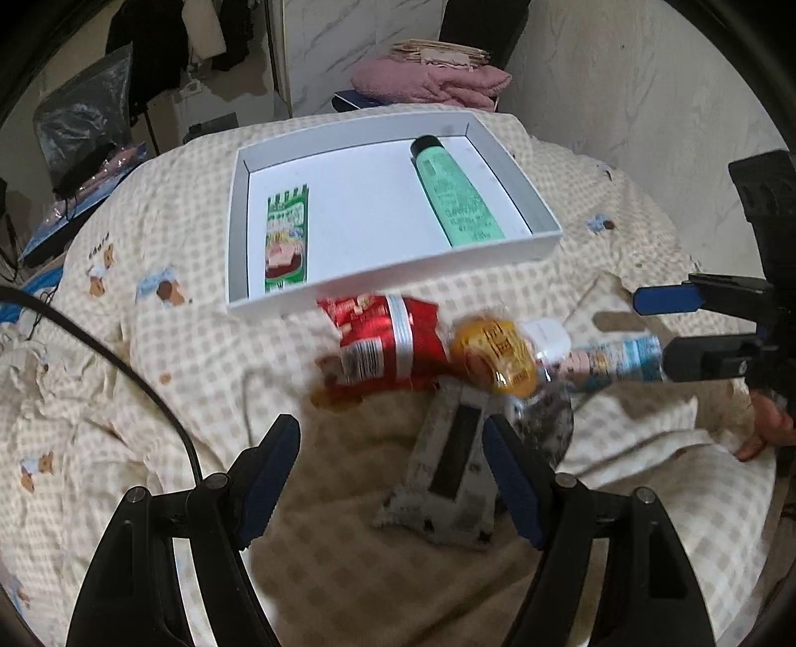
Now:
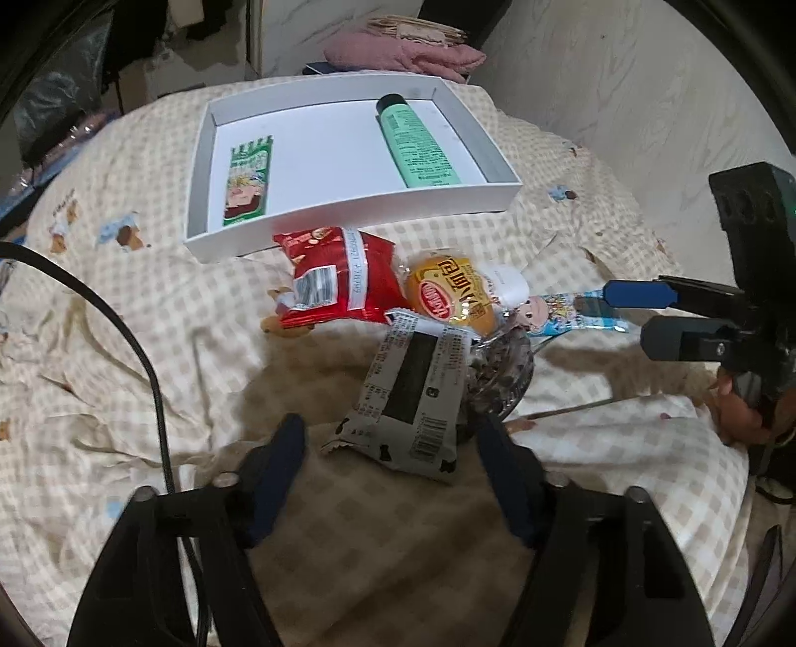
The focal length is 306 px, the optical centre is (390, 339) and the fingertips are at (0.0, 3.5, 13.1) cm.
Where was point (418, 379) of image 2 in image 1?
[462, 455]
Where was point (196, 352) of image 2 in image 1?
[246, 417]
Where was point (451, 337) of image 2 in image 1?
[495, 406]
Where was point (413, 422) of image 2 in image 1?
[456, 499]
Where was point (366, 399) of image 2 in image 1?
[413, 476]
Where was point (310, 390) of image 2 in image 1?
[359, 461]
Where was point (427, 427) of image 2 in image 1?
[468, 504]
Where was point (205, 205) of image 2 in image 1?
[244, 262]
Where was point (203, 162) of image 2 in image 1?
[239, 215]
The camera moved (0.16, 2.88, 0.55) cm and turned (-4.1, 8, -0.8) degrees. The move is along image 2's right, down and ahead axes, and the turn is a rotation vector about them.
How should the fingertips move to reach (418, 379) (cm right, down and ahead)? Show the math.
Match in image 1: (462, 455)
Lens distortion: too large to triangulate
Depth by eye ≈ 14.7 cm
Right of the camera = (x - centre x) * depth / focal length = (418 - 390) * 14.7 / 306 = 1.3 cm
Down from the camera = (y - centre y) * depth / focal length = (379 - 339) * 14.7 / 306 = 1.9 cm
Offset = (right, down, depth) - fingertips = (1.3, 1.9, 14.7) - (0.0, 3.5, 13.1) = (1.3, -1.6, 1.6) cm
Is that point where the fingertips would close? no
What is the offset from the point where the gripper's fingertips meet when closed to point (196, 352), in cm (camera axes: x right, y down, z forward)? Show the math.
Match in image 1: (246, 417)
Lens distortion: too large to triangulate
Depth by eye ≈ 16.3 cm
Right of the camera ≈ -12.1 cm
Down from the camera ≈ 0.8 cm
Offset = (right, down, depth) - fingertips = (-12.1, 0.8, 16.3) - (0.0, 3.5, 13.1) = (-12.1, -2.7, 3.2) cm
Is that point where the fingertips would close? no
